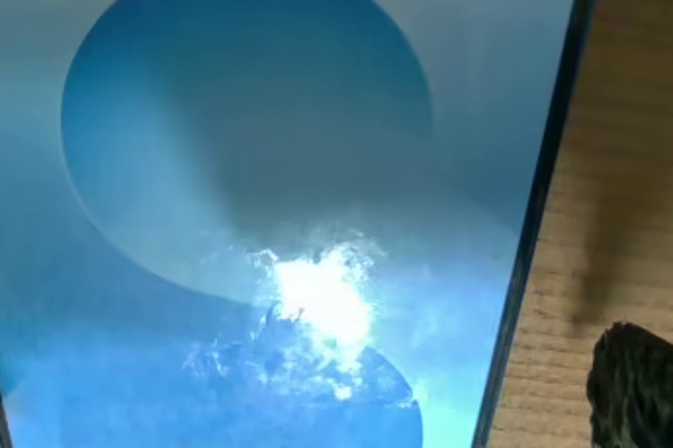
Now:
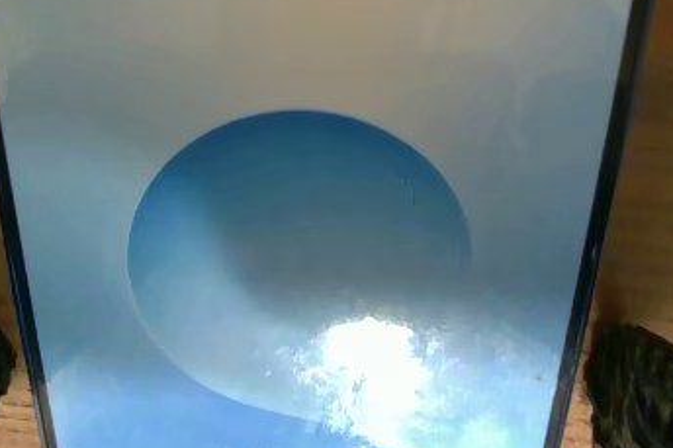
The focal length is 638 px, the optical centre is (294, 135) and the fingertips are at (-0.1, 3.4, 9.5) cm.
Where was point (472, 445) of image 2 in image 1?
[427, 329]
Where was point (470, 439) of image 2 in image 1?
[425, 322]
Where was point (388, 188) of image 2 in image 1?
[348, 50]
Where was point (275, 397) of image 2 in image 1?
[222, 281]
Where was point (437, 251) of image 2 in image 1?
[401, 125]
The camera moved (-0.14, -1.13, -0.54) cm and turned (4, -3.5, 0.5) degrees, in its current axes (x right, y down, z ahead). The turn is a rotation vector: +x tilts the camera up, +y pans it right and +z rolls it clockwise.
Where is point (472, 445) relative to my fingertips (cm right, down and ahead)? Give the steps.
In image 1: (427, 329)
Lens distortion: small
Without the rotation = (427, 329) rotated by (-4, 3.5, -0.5) degrees = (474, 381)
Shift in y = 381 - 445 = -64 px
Pixels from centre = 381 - 135 = 246 px
Depth = (focal length · move down - pixels from centre · move ahead) / shift = (638 · (-1.13) - 246 · (-0.54)) / (-64) = (-720.94 - (-132.84)) / (-64) = -588.1 / (-64) = 9.2 cm
Right of the camera = (x - centre x) · depth / focal length = (472 - 294) · 9.2 / 638 = 2.6 cm
Down from the camera = (y - centre y) · depth / focal length = (445 - 135) · 9.2 / 638 = 4.5 cm
Offset = (right, down, depth) - fingertips = (2.6, 4.5, 9.2) - (-0.1, 3.4, 9.5) = (2.7, 1.1, -0.3) cm
Between the fingers? maybe
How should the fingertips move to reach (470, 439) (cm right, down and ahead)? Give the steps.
In image 1: (425, 322)
Lens distortion: small
Without the rotation = (425, 322) rotated by (-4, 3.5, -0.5) degrees = (472, 373)
Shift in y = 373 - 439 = -66 px
Pixels from centre = 373 - 135 = 238 px
Depth = (focal length · move down - pixels from centre · move ahead) / shift = (638 · (-1.13) - 238 · (-0.54)) / (-66) = (-720.94 - (-128.52)) / (-66) = -592.42 / (-66) = 9.0 cm
Right of the camera = (x - centre x) · depth / focal length = (470 - 294) · 9.0 / 638 = 2.5 cm
Down from the camera = (y - centre y) · depth / focal length = (439 - 135) · 9.0 / 638 = 4.3 cm
Offset = (right, down, depth) - fingertips = (2.5, 4.3, 9.0) - (-0.1, 3.4, 9.5) = (2.6, 0.9, -0.5) cm
Between the fingers? maybe
